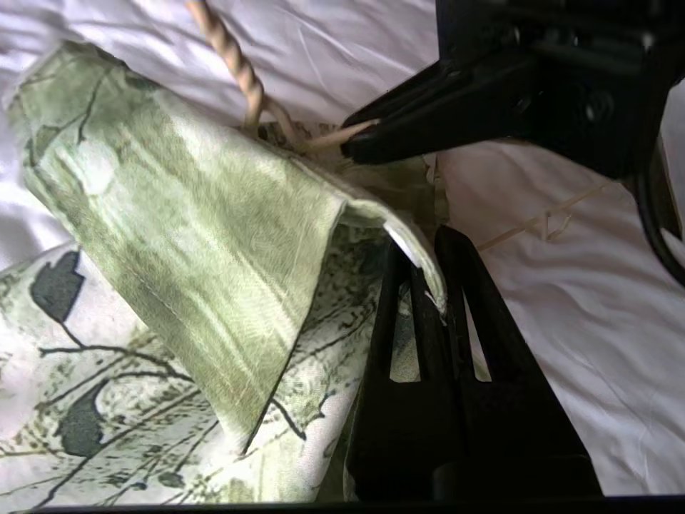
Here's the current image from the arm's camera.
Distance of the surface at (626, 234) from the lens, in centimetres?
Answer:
roughly 41.6 centimetres
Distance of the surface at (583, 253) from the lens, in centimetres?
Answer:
roughly 39.9 centimetres
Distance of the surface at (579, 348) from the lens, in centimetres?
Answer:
roughly 36.2 centimetres
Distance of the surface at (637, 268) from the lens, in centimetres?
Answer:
roughly 40.1 centimetres
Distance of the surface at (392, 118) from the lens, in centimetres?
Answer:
roughly 15.2 centimetres
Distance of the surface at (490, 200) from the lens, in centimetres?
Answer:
roughly 41.3 centimetres
